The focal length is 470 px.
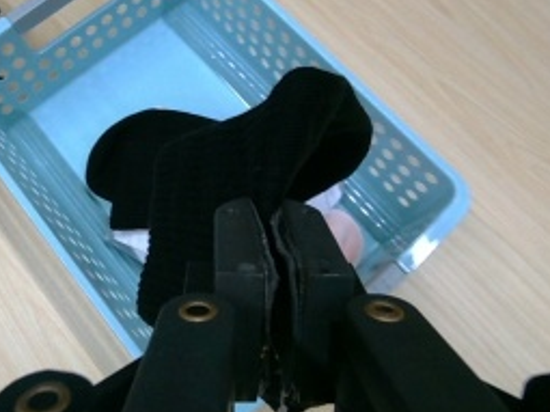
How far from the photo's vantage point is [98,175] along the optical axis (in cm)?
34.4

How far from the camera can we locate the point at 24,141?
0.360 metres

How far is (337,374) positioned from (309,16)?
1.264 feet

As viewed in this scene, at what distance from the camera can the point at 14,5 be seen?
40.1 centimetres

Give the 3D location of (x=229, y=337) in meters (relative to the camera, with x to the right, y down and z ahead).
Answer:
(-0.006, 0.018, 0.065)

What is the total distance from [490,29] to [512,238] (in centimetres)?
18.1

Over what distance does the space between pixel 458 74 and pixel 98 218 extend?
314 millimetres

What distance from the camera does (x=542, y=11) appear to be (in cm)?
42.5

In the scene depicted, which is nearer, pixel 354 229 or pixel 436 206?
pixel 436 206

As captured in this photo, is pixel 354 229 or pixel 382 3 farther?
pixel 382 3

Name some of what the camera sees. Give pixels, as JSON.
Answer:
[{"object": "black sock", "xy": [231, 180]}, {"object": "light blue basket", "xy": [35, 165]}]

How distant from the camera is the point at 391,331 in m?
0.068

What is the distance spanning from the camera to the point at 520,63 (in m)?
0.410

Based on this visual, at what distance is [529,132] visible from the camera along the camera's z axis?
393mm

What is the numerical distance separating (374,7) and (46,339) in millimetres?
379

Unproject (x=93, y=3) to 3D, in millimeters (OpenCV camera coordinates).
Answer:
(-163, -182, 405)

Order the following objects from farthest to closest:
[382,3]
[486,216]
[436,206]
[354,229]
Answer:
[382,3] → [486,216] → [354,229] → [436,206]

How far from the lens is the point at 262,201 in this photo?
11.1cm
